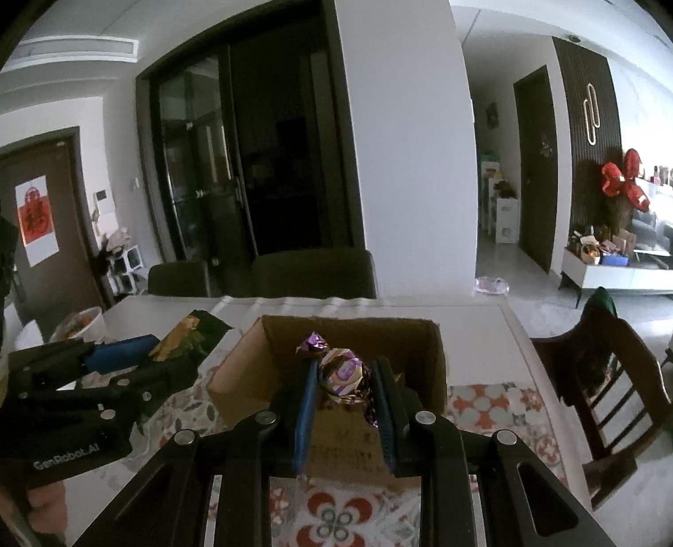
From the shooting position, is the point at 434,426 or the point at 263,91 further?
the point at 263,91

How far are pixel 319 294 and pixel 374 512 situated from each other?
0.575m

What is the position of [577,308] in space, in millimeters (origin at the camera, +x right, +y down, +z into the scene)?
(1932, 244, 1552)

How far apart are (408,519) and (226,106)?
1917 millimetres

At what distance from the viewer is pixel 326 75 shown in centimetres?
121.1

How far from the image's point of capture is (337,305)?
26.49 inches

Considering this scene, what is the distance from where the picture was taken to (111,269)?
1.737 m

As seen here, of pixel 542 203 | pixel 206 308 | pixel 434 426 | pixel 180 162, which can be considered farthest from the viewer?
pixel 542 203

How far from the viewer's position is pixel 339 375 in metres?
0.108

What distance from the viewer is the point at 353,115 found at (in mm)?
1172

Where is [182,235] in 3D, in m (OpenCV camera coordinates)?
(-1.174, -0.302, 1.847)

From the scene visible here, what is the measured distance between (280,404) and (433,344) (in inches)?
9.90

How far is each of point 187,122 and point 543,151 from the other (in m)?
3.184

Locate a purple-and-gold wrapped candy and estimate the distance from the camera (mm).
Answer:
(341, 370), 109 mm

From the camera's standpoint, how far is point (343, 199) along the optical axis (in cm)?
147.2

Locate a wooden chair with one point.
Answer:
(607, 377)

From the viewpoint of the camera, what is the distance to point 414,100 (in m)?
1.081

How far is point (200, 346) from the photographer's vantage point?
14.3 cm

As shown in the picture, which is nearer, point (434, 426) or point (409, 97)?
point (434, 426)
